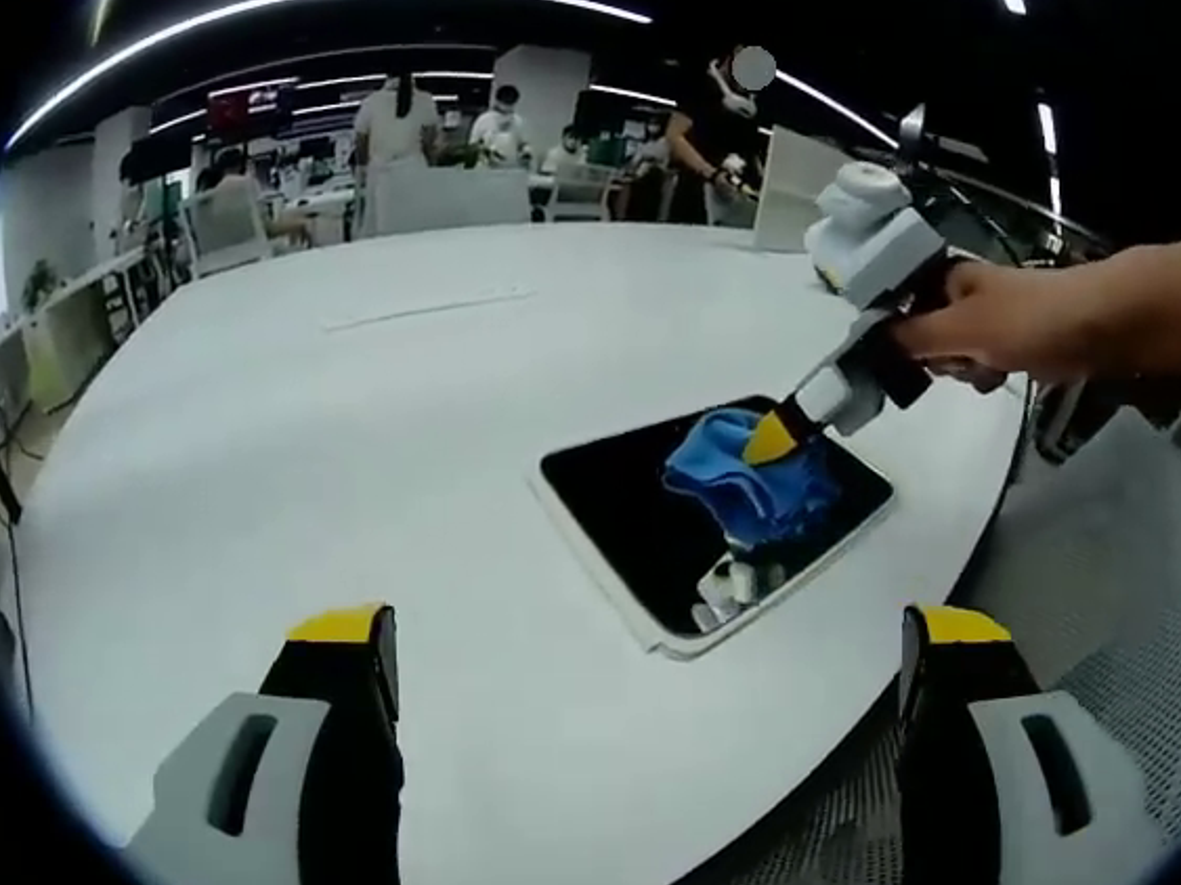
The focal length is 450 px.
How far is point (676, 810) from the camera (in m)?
0.131
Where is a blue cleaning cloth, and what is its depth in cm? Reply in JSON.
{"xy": [766, 502], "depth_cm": 27.2}
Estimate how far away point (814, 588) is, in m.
0.237
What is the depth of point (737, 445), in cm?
29.7
